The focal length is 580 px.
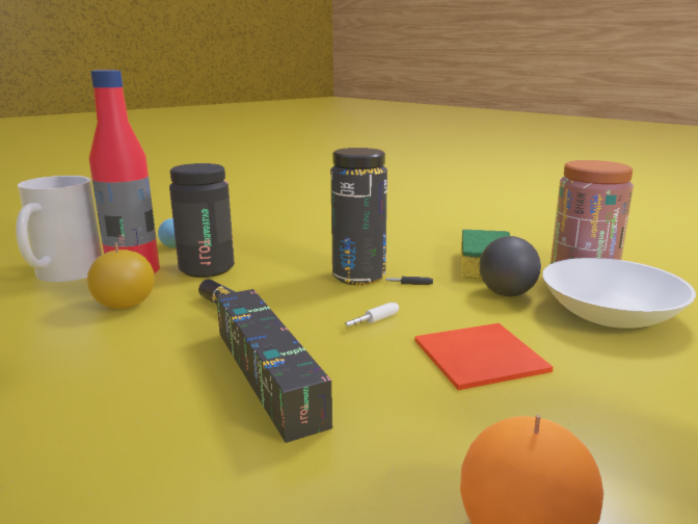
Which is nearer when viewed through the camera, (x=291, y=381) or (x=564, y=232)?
(x=291, y=381)

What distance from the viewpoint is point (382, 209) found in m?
0.651

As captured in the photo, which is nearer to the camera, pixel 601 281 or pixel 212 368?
pixel 212 368

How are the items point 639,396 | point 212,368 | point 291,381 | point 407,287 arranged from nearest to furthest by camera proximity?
point 291,381 < point 639,396 < point 212,368 < point 407,287

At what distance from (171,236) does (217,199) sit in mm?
143

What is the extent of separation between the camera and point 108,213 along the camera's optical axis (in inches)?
26.43

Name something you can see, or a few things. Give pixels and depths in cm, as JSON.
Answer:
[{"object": "tile", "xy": [481, 356], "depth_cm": 50.4}, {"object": "box", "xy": [275, 366], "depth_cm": 42.1}, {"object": "jar", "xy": [592, 210], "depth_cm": 64.0}, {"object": "mug", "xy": [58, 227], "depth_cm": 67.2}]

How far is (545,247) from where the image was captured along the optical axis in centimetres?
79.8

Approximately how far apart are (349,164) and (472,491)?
0.401 metres

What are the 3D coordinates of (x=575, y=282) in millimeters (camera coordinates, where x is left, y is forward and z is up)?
(-253, 636, -23)

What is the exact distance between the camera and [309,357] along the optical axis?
1.420 ft

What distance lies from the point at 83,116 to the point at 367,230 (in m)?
2.070

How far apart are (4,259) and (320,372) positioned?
554 millimetres

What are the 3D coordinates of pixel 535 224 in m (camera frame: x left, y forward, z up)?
(-0.296, 0.910, 0.060)

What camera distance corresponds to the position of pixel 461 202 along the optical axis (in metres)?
1.045

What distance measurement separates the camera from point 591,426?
1.358 feet

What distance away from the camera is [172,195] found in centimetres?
67.3

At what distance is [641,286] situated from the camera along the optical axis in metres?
0.619
